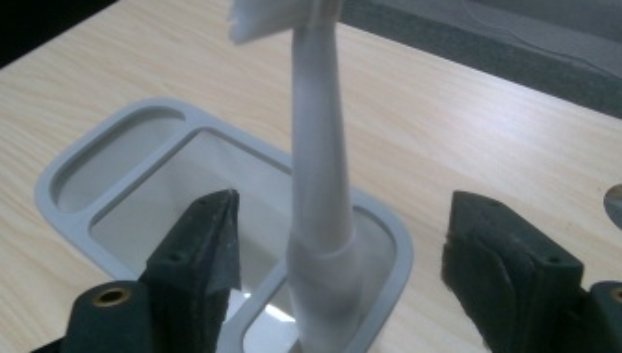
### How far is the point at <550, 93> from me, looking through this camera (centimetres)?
~124 centimeters

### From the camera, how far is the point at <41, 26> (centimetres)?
~48 centimeters

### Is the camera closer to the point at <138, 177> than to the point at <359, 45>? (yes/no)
yes

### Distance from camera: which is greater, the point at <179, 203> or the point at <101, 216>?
the point at <179, 203>

